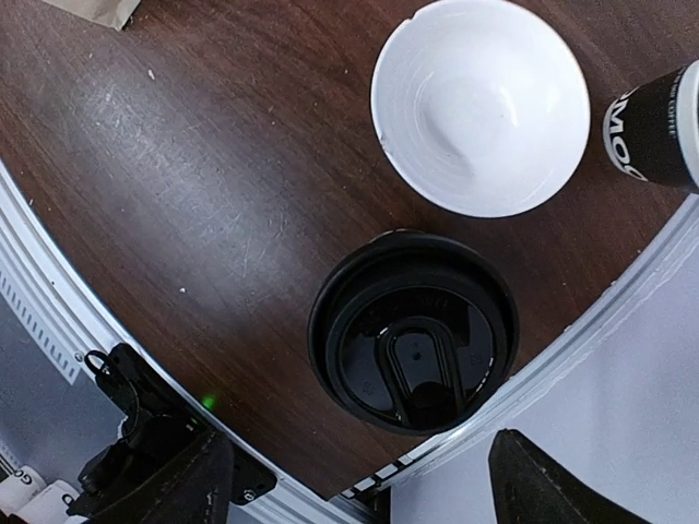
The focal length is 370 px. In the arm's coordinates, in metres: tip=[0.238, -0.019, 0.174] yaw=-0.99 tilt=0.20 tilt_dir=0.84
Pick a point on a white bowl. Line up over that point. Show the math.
White bowl: pixel (482, 100)
Where the gripper would land: (366, 373)
Offset right in the picture ≈ 0.071 m
Offset up in the picture ≈ 0.123 m
Picture right, in the arm's axes = (cos(yaw), sin(yaw)) = (cos(-0.99), sin(-0.99)) = (0.549, -0.836)
Picture up, in the arm's axes = (-sin(yaw), cos(yaw)) = (0.836, 0.549)
Move = offset right × picture right + offset up × picture up = 0.071 × (0.549, -0.836) + 0.123 × (0.836, 0.549) = (0.142, 0.008) m
New position = tip + move = (0.238, -0.019) + (0.142, 0.008) = (0.380, -0.011) m
Length of the move = √(0.142² + 0.008²) = 0.142 m
Already lined up (within 0.02 m)? 0.142 ≥ 0.02, so no
